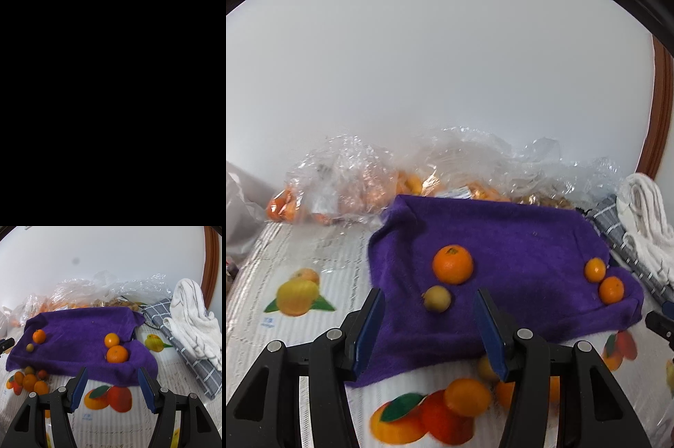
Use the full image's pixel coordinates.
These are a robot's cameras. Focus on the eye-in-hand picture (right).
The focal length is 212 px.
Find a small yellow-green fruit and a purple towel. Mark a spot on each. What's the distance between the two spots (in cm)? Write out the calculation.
Small yellow-green fruit: pixel (437, 298), depth ≈ 18.9 cm
Purple towel: pixel (519, 248), depth ≈ 28.0 cm
Gap across the image ≈ 12.6 cm
Depth gap = 28.0 - 18.9 = 9.1 cm
Total distance = √(gap across the image² + depth gap²) = √(12.6² + 9.1²) = 15.5 cm
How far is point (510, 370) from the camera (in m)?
0.057
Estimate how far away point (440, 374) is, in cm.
15.4
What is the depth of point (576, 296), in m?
0.216
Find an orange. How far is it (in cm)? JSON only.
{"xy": [452, 264], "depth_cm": 20.8}
